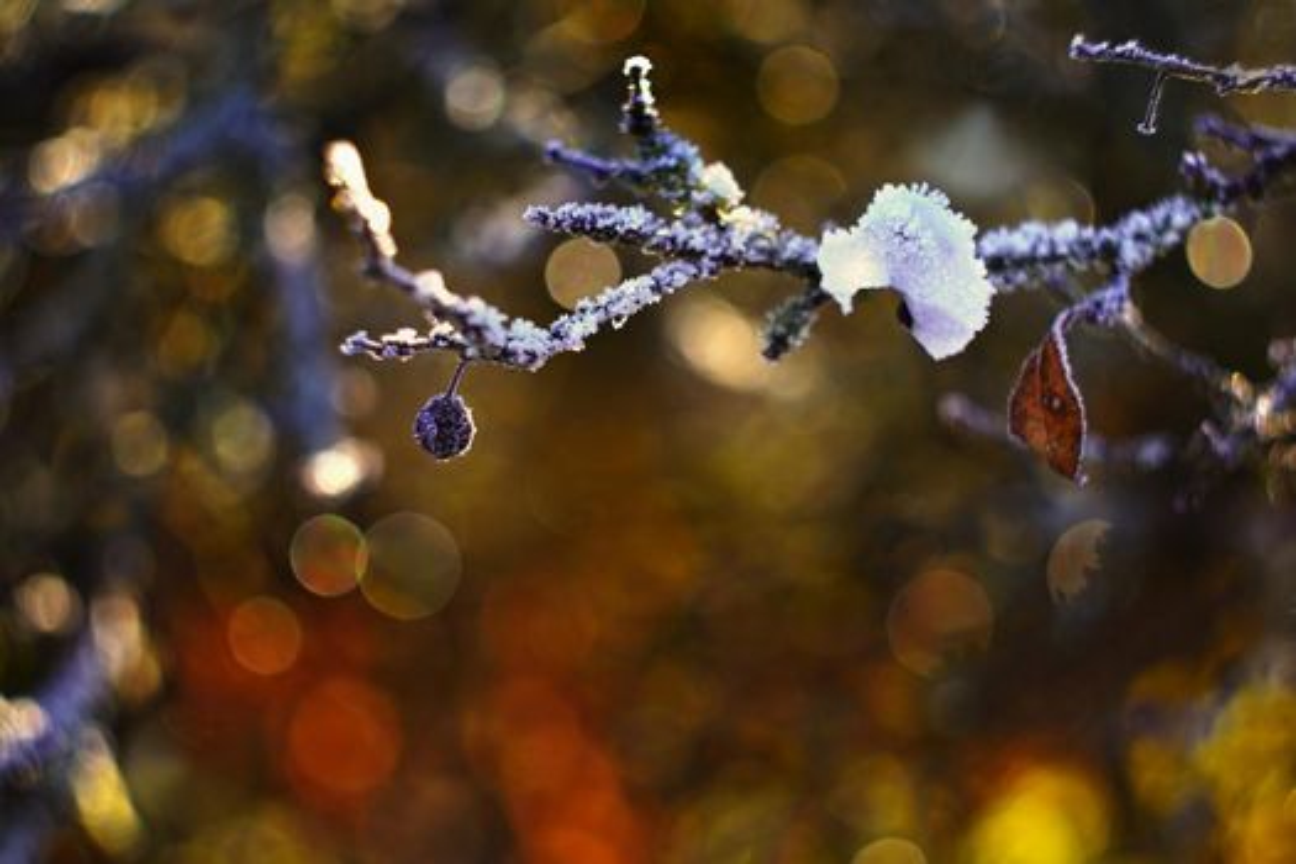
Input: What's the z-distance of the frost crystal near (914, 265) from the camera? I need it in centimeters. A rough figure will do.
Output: Roughly 30 centimeters from the viewpoint.
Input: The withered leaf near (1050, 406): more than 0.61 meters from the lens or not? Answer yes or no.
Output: no
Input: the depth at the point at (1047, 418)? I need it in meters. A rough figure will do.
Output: 0.32 meters.
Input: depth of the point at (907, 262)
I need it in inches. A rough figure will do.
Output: 12 inches, roughly.
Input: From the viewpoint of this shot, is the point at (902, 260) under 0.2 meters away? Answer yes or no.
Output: no
